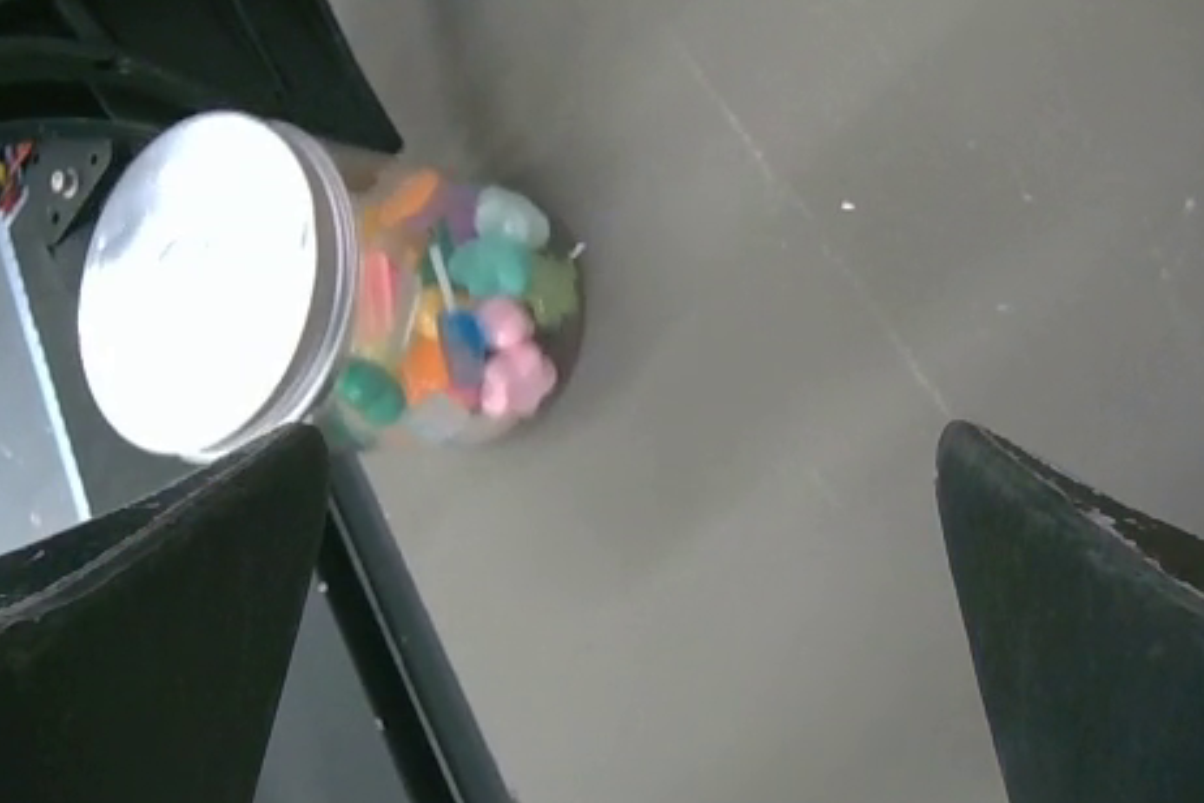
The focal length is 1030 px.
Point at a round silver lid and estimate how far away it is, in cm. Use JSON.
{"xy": [196, 301], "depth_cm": 24.5}
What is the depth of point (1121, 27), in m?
0.23
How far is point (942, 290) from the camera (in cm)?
24.9
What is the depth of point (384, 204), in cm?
26.9
